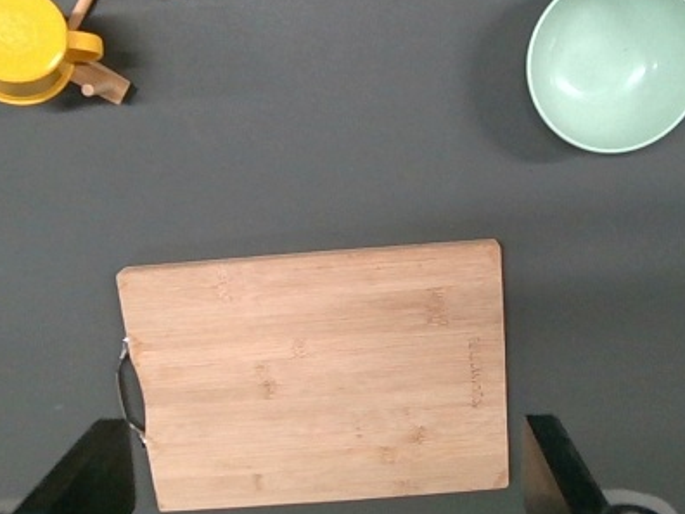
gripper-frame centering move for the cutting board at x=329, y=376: Left by 2.8 centimetres; down by 12.6 centimetres
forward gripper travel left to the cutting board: 42.1 centimetres
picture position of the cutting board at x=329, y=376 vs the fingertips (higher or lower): Higher
